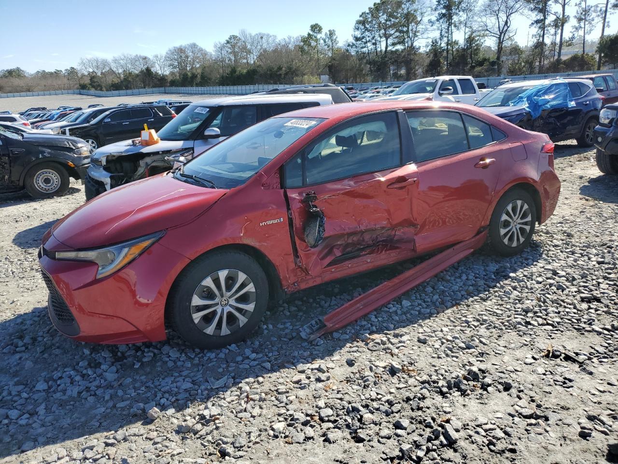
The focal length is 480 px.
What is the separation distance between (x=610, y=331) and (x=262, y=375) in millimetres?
2745

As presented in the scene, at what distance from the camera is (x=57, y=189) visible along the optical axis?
413 inches

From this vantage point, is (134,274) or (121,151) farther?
(121,151)

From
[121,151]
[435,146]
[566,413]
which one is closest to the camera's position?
[566,413]

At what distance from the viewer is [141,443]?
280 centimetres

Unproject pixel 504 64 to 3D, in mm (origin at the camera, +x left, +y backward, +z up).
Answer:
(-21873, -53500, 18791)

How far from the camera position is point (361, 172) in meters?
4.20

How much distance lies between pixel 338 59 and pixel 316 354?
72.1m

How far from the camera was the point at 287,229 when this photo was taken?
382 cm

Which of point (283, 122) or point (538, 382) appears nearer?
point (538, 382)

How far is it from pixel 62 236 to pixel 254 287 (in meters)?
1.54

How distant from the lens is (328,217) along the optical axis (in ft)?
13.0

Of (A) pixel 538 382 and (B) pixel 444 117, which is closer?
(A) pixel 538 382

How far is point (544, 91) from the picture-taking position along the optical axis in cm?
1212

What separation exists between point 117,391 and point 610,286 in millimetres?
4389

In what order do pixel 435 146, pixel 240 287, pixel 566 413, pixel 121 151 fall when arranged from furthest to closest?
pixel 121 151 → pixel 435 146 → pixel 240 287 → pixel 566 413

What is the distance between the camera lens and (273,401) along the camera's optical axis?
3121 millimetres

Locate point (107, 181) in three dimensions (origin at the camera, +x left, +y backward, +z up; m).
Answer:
(3.19, -7.57, 0.81)

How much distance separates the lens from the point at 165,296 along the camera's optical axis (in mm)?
3406

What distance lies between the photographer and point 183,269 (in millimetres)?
3434

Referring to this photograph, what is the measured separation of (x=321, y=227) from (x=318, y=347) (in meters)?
0.95

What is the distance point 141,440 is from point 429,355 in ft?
6.68

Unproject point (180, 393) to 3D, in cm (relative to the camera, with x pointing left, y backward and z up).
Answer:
(87, -325, -110)
